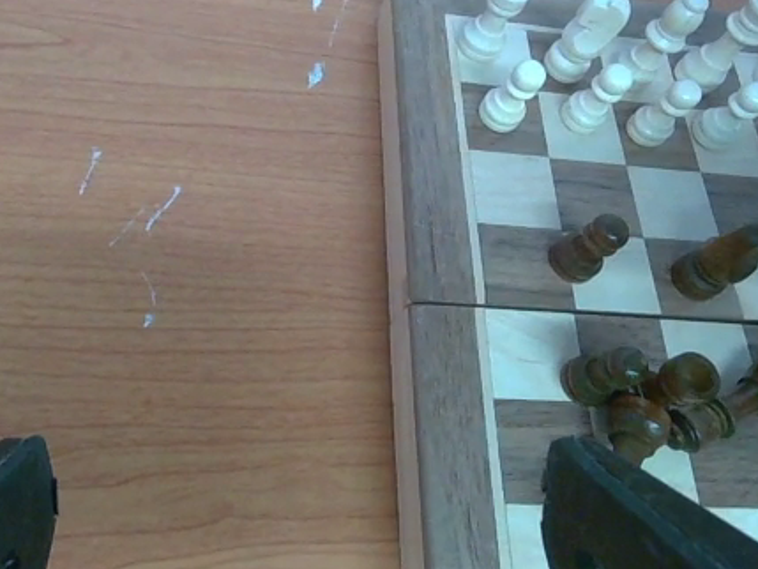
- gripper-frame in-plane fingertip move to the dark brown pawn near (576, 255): right 8.9 centimeters; down 2.8 centimeters
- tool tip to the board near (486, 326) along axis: 11.3 centimeters
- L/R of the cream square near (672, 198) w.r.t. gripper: right
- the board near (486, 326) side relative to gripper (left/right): right
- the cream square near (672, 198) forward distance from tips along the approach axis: 16.1 centimeters
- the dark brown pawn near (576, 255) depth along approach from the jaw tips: 12.6 centimeters
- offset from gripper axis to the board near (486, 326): right 5.9 centimeters; down 4.6 centimeters
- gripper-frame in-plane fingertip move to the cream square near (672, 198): right 13.6 centimeters; down 2.2 centimeters
